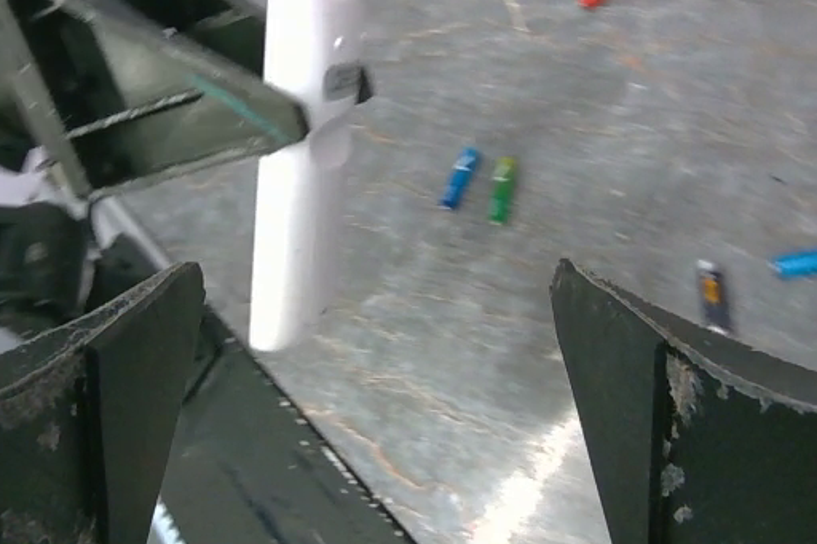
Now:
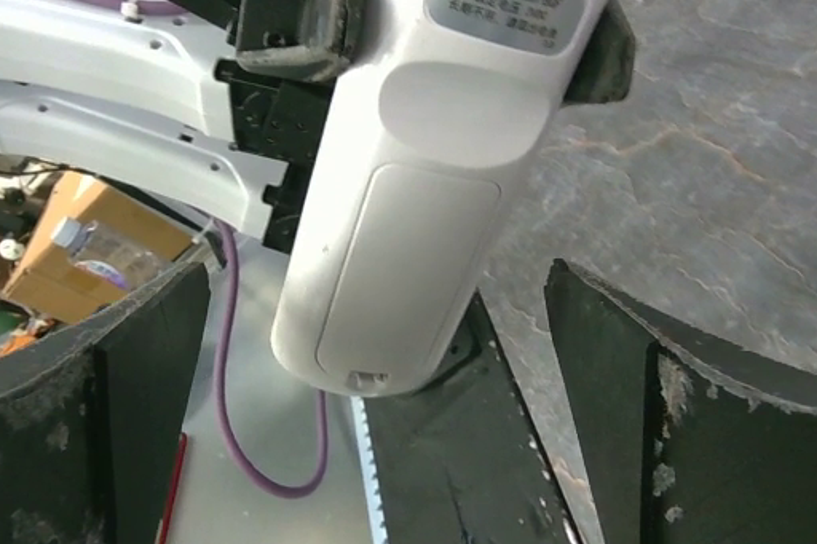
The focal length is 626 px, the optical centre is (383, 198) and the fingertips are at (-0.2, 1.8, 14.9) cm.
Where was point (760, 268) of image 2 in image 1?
[404, 203]
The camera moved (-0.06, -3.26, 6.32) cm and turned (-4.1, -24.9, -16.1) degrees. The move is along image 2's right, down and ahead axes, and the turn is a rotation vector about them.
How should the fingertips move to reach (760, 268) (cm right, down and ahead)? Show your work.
Same point in image 1: (404, 203)
Lens distortion: small
With the camera's turn undone = (404, 203) rotated by (4.1, 24.9, 16.1) degrees = (700, 204)
Parallax in y = 204 - 268 = -64 px
Pixels from centre = 204 - 198 = 6 px
Depth = (focal length × move down - pixels from centre × move ahead) / parallax = (626 × (-3.26) - 6 × 6.32) / (-64) = (-2040.76 - 37.92) / (-64) = -2078.68 / (-64) = 32.5 cm
Right of the camera ≈ 19.8 cm
Down from the camera ≈ 3.7 cm
From the fingertips = (right, down, depth) - fingertips = (19.8, 3.7, 32.5) - (-0.2, 1.8, 14.9) = (20.0, 1.9, 17.6) cm
Between the fingers? no
